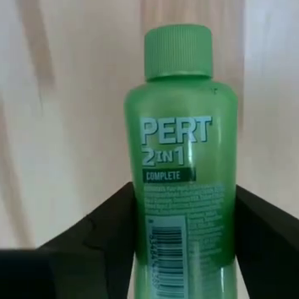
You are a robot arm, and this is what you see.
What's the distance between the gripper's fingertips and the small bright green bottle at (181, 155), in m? 0.034 meters
